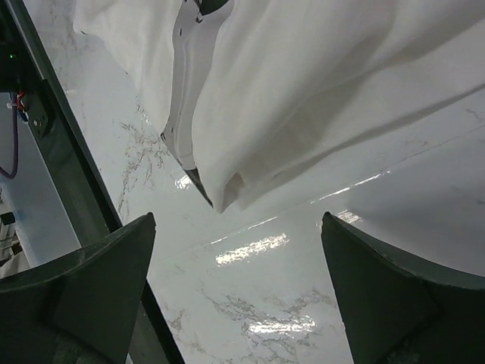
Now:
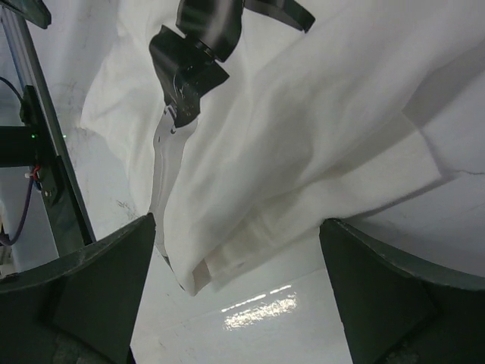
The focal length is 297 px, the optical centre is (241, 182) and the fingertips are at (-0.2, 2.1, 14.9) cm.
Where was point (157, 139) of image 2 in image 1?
[177, 32]
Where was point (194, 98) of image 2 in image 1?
out of view
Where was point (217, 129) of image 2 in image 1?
[262, 6]
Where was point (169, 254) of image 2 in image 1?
[198, 166]
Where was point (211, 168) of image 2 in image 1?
[256, 56]
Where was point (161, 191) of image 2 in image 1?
[185, 96]
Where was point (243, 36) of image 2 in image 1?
out of view
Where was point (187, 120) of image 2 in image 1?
[218, 3]
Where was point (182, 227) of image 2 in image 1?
[215, 133]
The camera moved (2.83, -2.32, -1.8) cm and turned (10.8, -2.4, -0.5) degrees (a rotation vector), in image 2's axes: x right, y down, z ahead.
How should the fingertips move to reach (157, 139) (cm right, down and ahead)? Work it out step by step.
In image 1: (177, 32)
Lens distortion: small
Corrected for the turn = (177, 32) rotated by (-10.8, 2.4, 0.5) degrees = (195, 97)
Disparity in y = 97 − 139 = -42 px
Pixels from centre = 97 − 182 = -85 px
Depth = (focal length × move down − pixels from centre × move ahead) ÷ disparity = (297 × (-2.32) − (-85) × (-1.8)) ÷ (-42) = (-689.04 − 153) ÷ (-42) = -842.04 ÷ (-42) = 20.0 cm
Right of the camera = (x − centre x) × depth ÷ focal length = (157 − 241) × 20.0 ÷ 297 = -5.7 cm
Down from the camera = (y − centre y) × depth ÷ focal length = (139 − 182) × 20.0 ÷ 297 = -2.9 cm
Offset = (right, down, depth) − fingertips = (-5.7, -2.9, 20.0) − (-0.2, 2.1, 14.9) = (-5.5, -5.0, 5.1) cm
Is that point where the fingertips would close? no
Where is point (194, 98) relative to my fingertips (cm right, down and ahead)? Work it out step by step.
In image 1: out of view, so can't triangulate
Depth ≈ 16.5 cm
Right of the camera = (x − centre x) × depth ÷ focal length = (194 − 241) × 16.5 ÷ 297 = -2.6 cm
Down from the camera = (y − centre y) × depth ÷ focal length = (98 − 182) × 16.5 ÷ 297 = -4.7 cm
Offset = (right, down, depth) − fingertips = (-2.6, -4.7, 16.5) − (-0.2, 2.1, 14.9) = (-2.4, -6.8, 1.6) cm
Is that point where the fingertips would close? no
